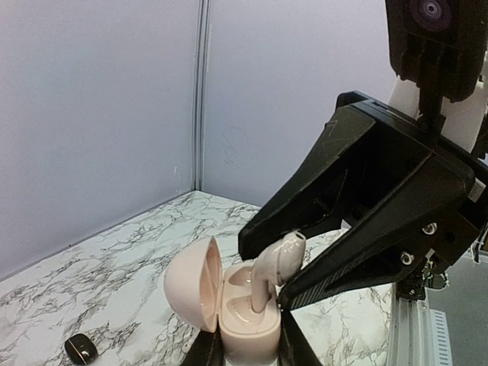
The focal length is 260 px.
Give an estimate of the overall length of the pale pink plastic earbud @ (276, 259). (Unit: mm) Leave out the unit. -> 27
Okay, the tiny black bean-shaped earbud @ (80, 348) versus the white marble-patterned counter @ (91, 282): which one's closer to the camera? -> tiny black bean-shaped earbud
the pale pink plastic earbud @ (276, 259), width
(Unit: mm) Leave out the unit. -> 13
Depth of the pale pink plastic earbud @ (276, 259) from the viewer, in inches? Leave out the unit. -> 3.1
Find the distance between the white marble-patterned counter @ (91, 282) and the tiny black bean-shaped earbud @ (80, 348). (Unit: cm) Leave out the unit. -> 18.5
